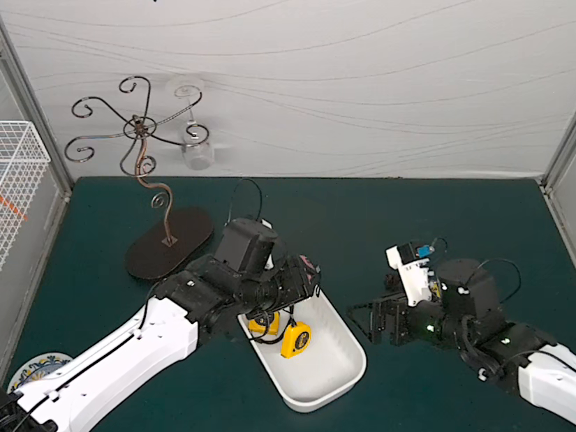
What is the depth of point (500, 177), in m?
1.268
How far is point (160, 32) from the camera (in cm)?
97.4
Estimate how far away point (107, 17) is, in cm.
95.8
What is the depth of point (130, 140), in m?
0.858
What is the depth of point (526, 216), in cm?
119.5
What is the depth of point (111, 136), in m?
0.842
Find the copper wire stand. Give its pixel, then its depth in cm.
(188, 230), 108.8 cm
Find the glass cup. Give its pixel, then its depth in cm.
(197, 152), 102.7 cm
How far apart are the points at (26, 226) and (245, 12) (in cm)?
53.9
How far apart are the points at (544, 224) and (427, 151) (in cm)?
31.7
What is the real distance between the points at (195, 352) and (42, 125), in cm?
77.0
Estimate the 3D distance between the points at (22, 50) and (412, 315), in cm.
87.4
